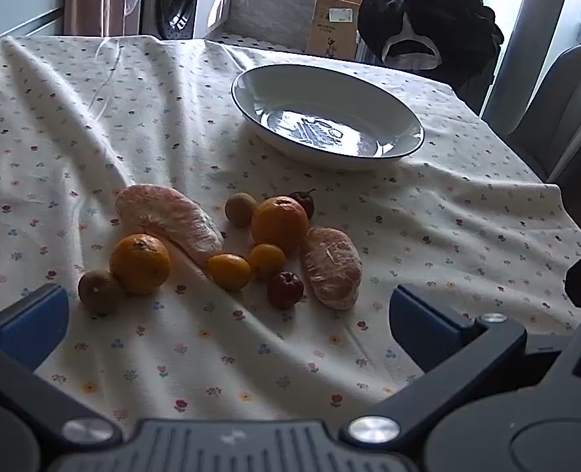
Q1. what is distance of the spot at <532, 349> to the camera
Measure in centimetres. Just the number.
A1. 9.0

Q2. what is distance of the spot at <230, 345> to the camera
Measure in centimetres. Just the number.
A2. 29.2

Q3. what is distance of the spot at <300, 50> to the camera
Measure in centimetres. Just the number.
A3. 281.3

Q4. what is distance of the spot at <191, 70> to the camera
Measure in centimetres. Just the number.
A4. 57.3

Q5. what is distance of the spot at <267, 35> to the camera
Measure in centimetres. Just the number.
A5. 284.8

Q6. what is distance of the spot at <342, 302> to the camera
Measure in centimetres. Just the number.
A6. 32.8

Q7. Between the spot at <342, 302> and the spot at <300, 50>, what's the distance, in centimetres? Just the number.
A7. 274.4

